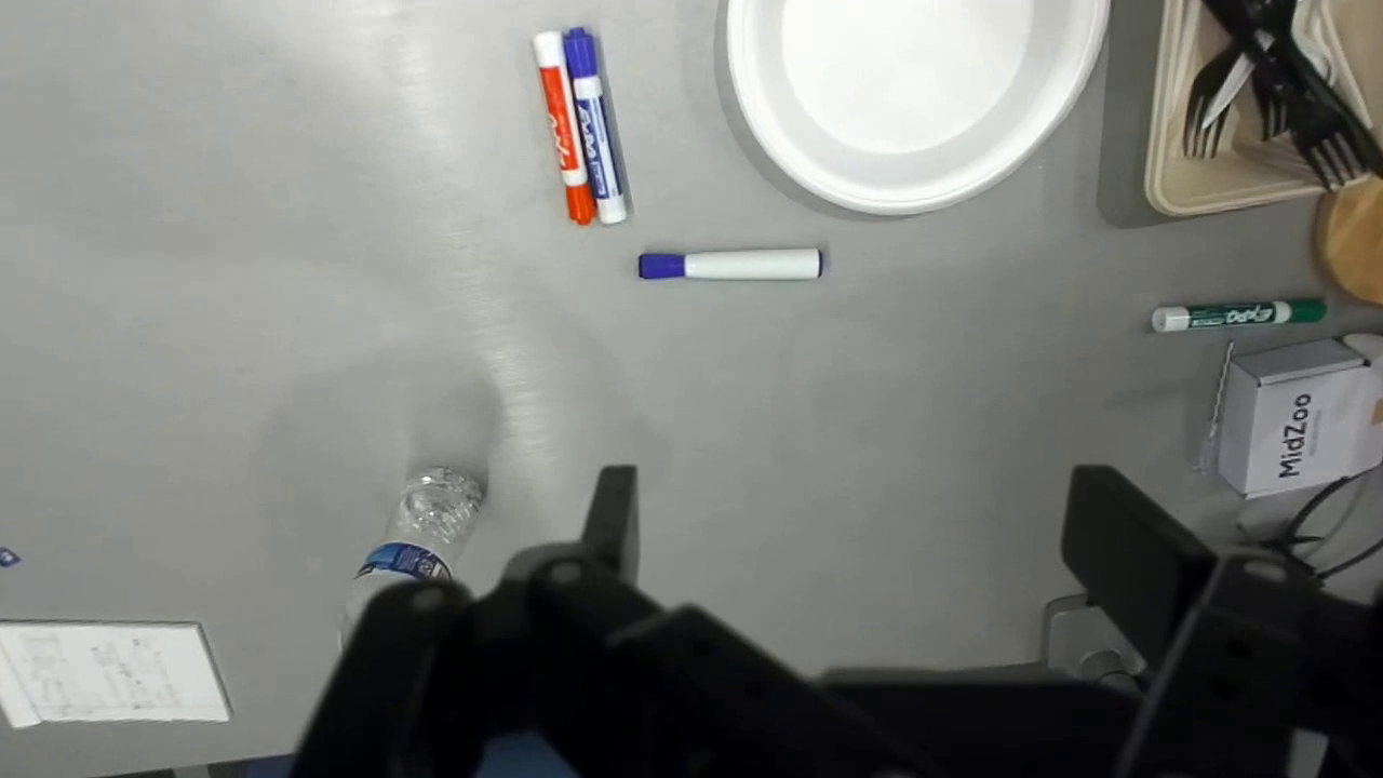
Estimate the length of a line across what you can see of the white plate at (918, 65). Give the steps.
Real size ~ 20.7 cm
Opposite edges: (738, 108), (1070, 108)
Size in the image = 1070 - 738 = 332 px
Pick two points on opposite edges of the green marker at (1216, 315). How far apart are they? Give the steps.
Real size ~ 12.8 cm
Opposite edges: (1150, 320), (1327, 309)
Size in the image = sqrt((1327 - 1150)**2 + (320 - 309)**2) = 177 px
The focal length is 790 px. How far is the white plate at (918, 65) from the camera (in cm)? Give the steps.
Distance from the camera = focal length * real size / size in the image = 790 * 20.7 / 332 = 49.3 cm
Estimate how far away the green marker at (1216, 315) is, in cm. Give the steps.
Distance from the camera = focal length * real size / size in the image = 790 * 12.8 / 177 = 57.1 cm
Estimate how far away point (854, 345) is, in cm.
60.4
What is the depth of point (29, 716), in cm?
77.5
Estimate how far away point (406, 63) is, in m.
0.493
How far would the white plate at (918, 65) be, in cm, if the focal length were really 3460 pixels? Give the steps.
Distance from the camera = focal length * real size / size in the image = 3460 * 20.7 / 332 = 215.7 cm
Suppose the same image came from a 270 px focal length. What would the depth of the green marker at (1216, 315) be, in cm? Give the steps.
Distance from the camera = focal length * real size / size in the image = 270 * 12.8 / 177 = 19.5 cm
